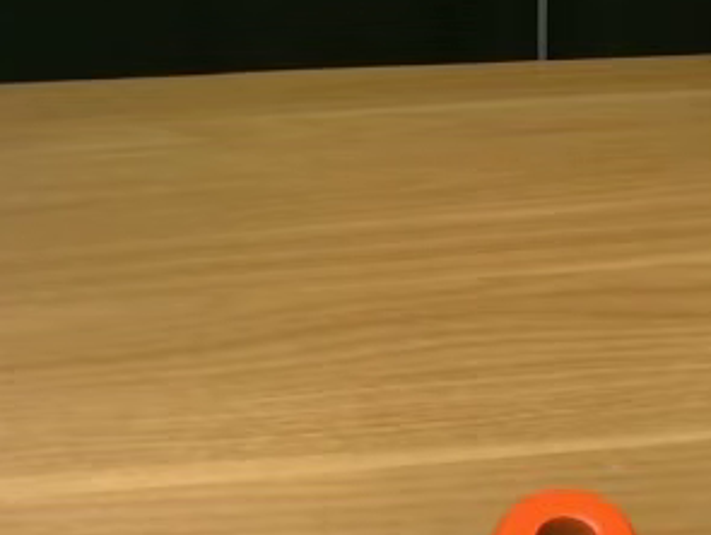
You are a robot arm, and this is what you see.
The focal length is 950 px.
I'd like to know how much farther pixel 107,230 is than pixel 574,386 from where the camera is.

117mm farther.

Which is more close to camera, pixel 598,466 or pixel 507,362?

That would be pixel 598,466.

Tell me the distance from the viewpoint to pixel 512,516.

Pixel 512,516 sits about 262mm away.

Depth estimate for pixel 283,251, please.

Roughly 425mm.

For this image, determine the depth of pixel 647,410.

Close to 321mm.

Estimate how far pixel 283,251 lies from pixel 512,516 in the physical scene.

Roughly 196mm in a straight line.

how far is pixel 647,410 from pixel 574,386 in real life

~27mm

